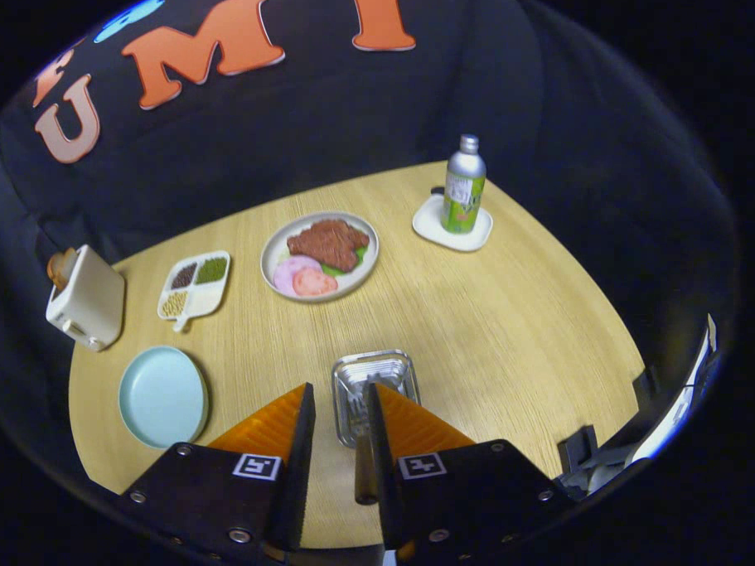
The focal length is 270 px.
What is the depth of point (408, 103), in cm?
51.7
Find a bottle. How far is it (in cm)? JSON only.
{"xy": [466, 166], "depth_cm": 30.5}
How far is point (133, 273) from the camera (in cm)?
59.1
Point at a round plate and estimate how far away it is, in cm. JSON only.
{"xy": [274, 252], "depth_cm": 48.6}
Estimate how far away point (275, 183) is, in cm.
66.3
